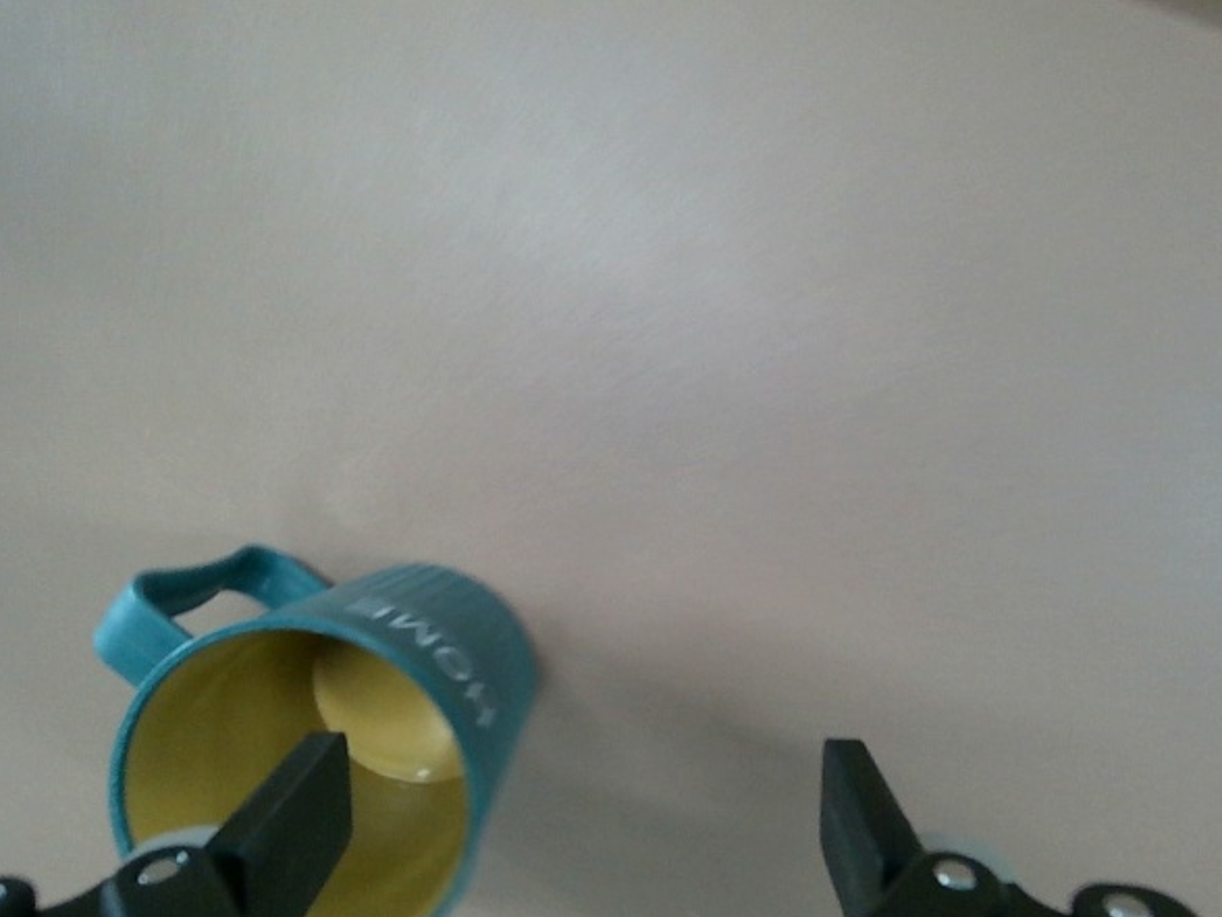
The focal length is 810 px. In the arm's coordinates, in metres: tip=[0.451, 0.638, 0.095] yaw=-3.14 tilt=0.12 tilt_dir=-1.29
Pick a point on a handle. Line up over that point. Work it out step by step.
Handle: pixel (136, 637)
Going straight down, the gripper lands at: (622, 642)
Offset right in the image ≈ -0.126 m
Offset up in the image ≈ 0.015 m
Image right, in the arm's axes = (cos(yaw), sin(yaw)) = (cos(-3.14), sin(-3.14)) = (-1.000, -0.002)
Image up, in the arm's axes = (-sin(yaw), cos(yaw)) = (0.002, -1.000)
Move = offset right × image right + offset up × image up = -0.126 × (-1.000, -0.002) + 0.015 × (0.002, -1.000) = (0.126, -0.015) m
Target = tip + move = (0.451, 0.638) + (0.126, -0.015) = (0.577, 0.623) m
Length of the move = √(0.126² + (-0.015)²) = 0.127 m
Lined up before the move (within 0.02 m)? 0.127 ≥ 0.02, so no
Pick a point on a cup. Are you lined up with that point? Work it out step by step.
Cup: pixel (404, 658)
Going straight down, the gripper lands at: (622, 642)
Offset right in the image ≈ -0.047 m
Offset up in the image ≈ 0.014 m
Image right, in the arm's axes = (cos(yaw), sin(yaw)) = (cos(-3.14), sin(-3.14)) = (-1.000, -0.002)
Image up, in the arm's axes = (-sin(yaw), cos(yaw)) = (0.002, -1.000)
Move = offset right × image right + offset up × image up = -0.047 × (-1.000, -0.002) + 0.014 × (0.002, -1.000) = (0.047, -0.014) m
Target = tip + move = (0.451, 0.638) + (0.047, -0.014) = (0.498, 0.624) m
Length of the move = √(0.047² + (-0.014)²) = 0.049 m
Lined up (within 0.02 m)? 0.049 ≥ 0.02, so no
